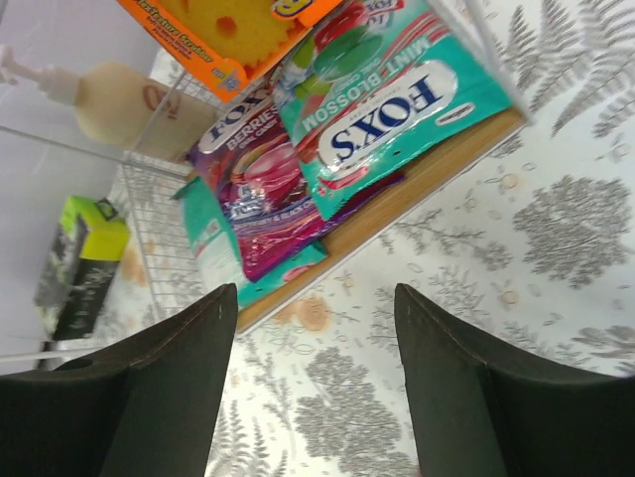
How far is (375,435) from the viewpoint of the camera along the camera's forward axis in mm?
281

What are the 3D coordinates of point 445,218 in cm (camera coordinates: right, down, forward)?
(8.7, -1.7, 26.5)

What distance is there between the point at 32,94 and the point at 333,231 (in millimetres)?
454

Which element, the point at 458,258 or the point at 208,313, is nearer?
the point at 208,313

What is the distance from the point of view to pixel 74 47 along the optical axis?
1.621 ft

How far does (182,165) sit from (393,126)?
267 mm

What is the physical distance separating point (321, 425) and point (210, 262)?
0.548 feet

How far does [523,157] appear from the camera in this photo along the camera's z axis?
0.239 m

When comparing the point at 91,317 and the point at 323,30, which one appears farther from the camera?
the point at 91,317

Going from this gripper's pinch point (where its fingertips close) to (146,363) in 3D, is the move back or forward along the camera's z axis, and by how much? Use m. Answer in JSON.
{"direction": "back", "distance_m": 0.075}

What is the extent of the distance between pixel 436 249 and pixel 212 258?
193 mm

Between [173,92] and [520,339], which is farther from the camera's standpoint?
[173,92]

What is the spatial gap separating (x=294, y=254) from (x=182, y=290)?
21.0cm

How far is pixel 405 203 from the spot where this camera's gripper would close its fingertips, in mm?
144

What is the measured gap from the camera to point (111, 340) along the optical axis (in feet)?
1.745

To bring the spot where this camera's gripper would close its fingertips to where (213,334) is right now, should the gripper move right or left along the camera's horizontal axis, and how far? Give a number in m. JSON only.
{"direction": "left", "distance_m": 0.030}

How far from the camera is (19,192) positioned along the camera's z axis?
0.528 m

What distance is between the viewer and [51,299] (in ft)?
1.775

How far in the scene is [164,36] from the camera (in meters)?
0.264

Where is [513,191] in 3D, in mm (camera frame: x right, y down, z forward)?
(122, -32, 241)

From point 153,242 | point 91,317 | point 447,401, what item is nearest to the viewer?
point 447,401

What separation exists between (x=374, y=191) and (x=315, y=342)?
0.448 ft

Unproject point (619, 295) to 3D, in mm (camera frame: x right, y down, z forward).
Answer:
(160, 28, 204)

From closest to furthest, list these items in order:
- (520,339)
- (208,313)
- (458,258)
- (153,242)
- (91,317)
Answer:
(208,313), (520,339), (458,258), (153,242), (91,317)

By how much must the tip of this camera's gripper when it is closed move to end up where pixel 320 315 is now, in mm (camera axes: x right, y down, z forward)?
(4, 40, 172)

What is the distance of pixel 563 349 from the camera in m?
0.217

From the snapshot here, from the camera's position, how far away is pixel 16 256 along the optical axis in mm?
563
